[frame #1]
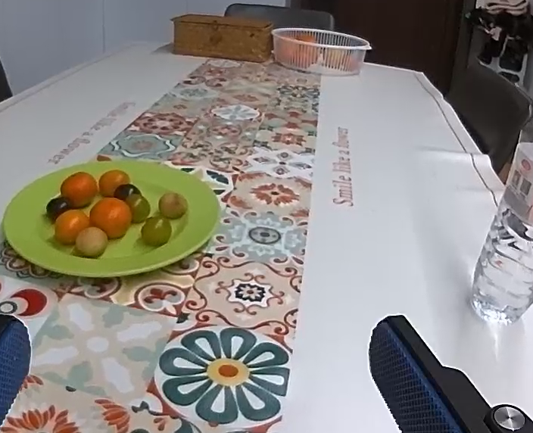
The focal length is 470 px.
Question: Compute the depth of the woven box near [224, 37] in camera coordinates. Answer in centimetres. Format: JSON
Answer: {"result_cm": 114.6}

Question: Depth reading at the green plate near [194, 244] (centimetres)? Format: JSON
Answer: {"result_cm": 41.7}

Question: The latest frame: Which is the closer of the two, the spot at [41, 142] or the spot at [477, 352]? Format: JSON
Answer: {"result": "spot at [477, 352]"}

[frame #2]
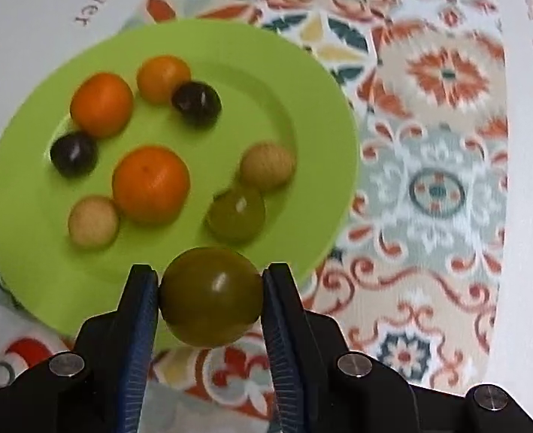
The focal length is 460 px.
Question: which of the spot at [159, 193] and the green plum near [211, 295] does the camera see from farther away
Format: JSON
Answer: {"result": "spot at [159, 193]"}

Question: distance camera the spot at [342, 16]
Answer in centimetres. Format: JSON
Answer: {"result_cm": 31.7}

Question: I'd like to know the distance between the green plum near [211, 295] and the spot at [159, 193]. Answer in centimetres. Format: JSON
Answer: {"result_cm": 11.6}

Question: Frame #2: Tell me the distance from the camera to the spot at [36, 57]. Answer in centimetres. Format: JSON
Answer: {"result_cm": 33.2}

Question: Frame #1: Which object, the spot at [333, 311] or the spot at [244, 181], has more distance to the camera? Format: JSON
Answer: {"result": "spot at [244, 181]"}

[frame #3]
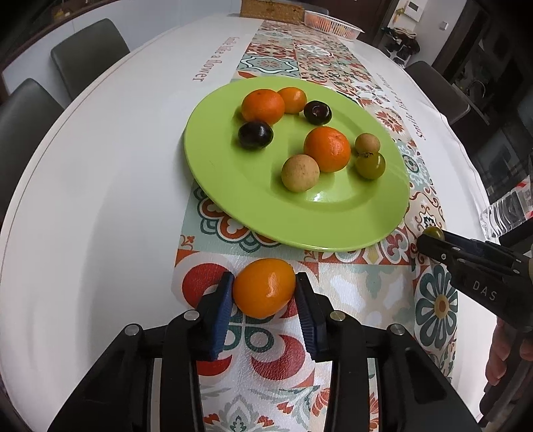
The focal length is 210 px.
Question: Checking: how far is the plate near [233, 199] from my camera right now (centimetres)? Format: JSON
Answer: {"result_cm": 13.2}

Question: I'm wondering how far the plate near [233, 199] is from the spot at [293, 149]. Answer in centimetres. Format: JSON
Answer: {"result_cm": 8.3}

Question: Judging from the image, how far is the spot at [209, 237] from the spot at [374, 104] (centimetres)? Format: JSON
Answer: {"result_cm": 33.5}

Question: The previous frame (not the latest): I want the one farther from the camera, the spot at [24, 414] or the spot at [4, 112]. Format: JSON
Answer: {"result": "spot at [4, 112]"}

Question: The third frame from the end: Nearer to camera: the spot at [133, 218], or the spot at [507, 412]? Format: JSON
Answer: {"result": "spot at [507, 412]"}

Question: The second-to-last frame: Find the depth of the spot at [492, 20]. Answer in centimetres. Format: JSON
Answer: {"result_cm": 30.6}

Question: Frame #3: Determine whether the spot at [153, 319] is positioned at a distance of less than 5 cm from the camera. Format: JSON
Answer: {"result": false}

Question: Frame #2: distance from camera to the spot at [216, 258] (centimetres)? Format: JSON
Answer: {"result_cm": 12.2}

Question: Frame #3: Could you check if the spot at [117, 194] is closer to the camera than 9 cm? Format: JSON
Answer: {"result": false}

